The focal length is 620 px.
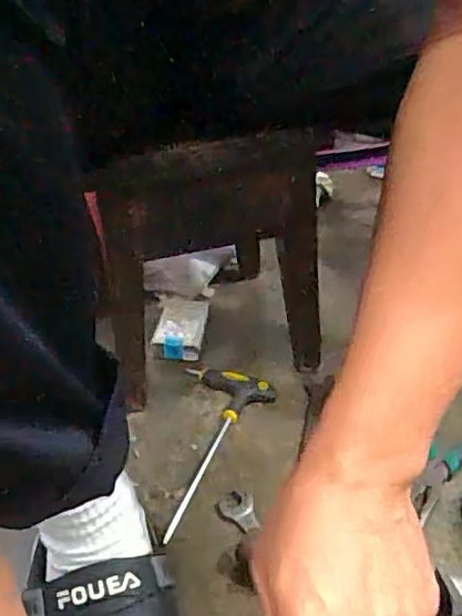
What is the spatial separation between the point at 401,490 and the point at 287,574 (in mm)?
72

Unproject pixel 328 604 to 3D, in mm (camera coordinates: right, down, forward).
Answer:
(47, 143, 291)

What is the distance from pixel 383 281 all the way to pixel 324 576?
14.6cm

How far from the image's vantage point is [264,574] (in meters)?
0.32

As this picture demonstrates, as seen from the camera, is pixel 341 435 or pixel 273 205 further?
pixel 273 205

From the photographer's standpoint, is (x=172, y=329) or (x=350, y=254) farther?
(x=350, y=254)

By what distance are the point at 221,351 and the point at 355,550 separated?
554 mm

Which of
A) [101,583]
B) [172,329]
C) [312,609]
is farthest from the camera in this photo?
[172,329]

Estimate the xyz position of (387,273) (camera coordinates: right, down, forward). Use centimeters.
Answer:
(7.5, -1.6, 30.7)

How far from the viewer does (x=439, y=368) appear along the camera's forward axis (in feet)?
1.01

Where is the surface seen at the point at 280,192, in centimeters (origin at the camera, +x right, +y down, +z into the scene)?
(4.2, -9.8, 54.9)

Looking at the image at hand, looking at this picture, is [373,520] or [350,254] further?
[350,254]

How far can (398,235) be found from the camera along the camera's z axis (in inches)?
11.97

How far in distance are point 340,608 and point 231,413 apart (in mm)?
332

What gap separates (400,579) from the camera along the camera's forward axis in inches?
11.88

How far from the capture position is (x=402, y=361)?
304 mm

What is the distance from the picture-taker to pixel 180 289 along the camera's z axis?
788 millimetres

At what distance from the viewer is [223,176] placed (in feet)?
1.71

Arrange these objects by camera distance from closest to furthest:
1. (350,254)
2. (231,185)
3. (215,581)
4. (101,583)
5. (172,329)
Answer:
(101,583)
(215,581)
(231,185)
(172,329)
(350,254)

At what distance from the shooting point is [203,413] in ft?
2.08

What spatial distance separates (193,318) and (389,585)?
0.48m

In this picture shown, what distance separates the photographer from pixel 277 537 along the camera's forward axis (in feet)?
1.04

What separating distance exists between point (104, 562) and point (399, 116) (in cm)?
31.2
